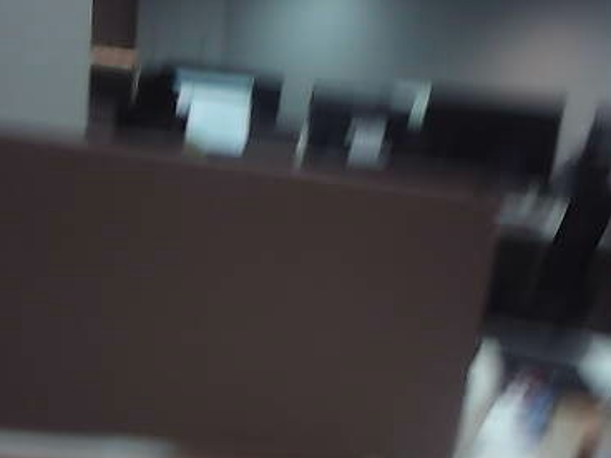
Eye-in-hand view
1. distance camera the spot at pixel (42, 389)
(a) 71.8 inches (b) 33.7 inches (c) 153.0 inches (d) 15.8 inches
b
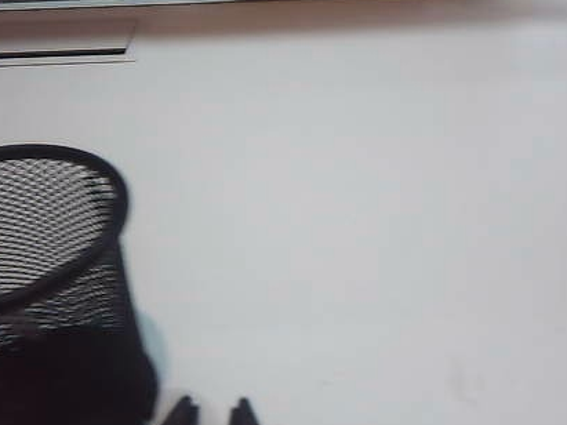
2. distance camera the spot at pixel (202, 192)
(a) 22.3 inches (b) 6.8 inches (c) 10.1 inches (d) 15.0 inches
d
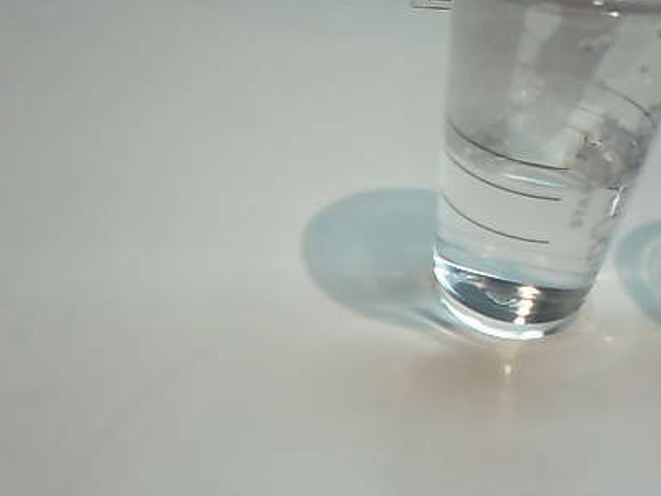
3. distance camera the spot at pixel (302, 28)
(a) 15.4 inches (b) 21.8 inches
b
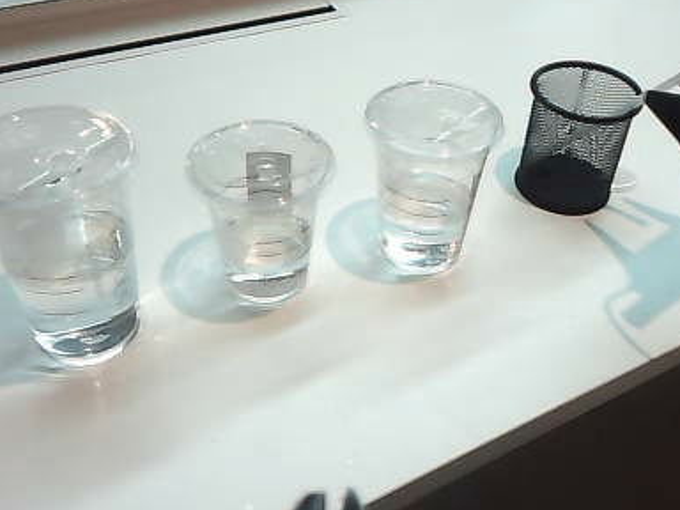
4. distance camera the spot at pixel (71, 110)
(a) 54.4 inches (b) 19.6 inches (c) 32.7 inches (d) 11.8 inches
b
